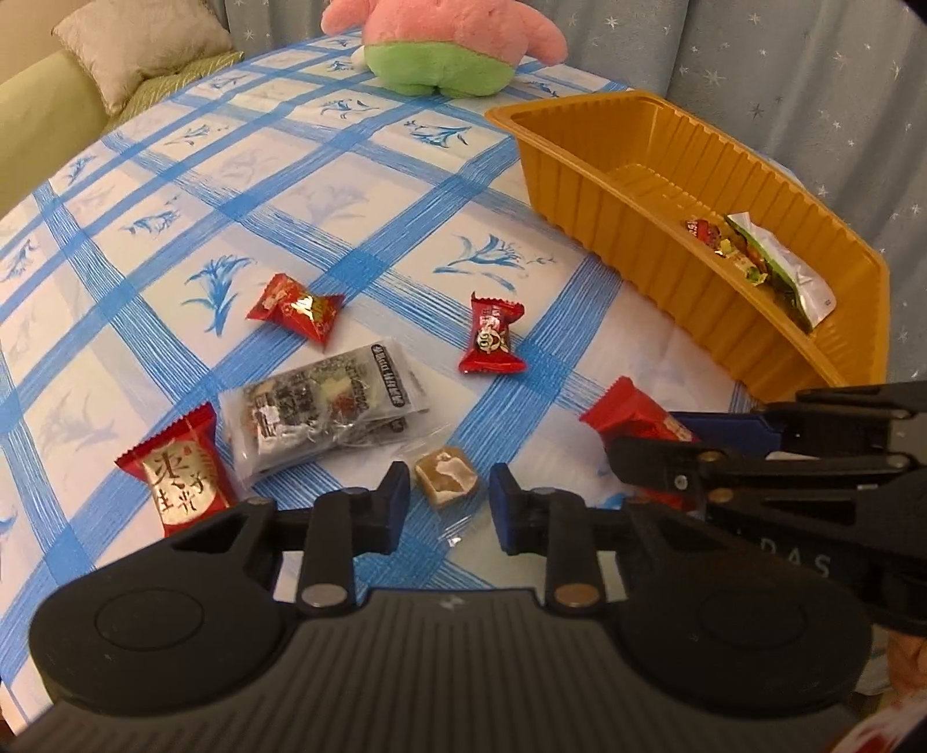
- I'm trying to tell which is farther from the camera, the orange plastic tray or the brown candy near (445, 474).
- the orange plastic tray
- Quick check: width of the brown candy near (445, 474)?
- 2.0 cm
